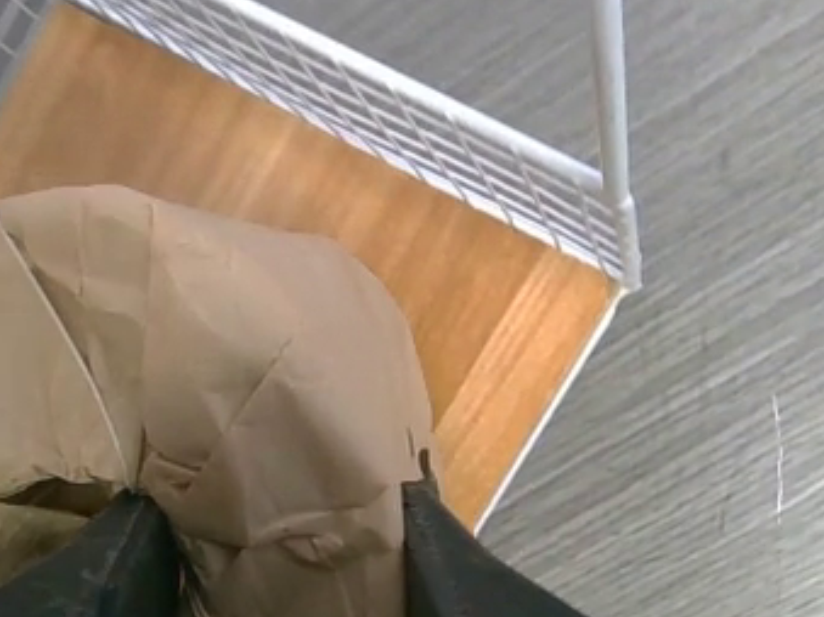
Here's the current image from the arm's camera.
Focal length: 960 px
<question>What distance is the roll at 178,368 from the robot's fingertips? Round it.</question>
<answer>0.03 m.</answer>
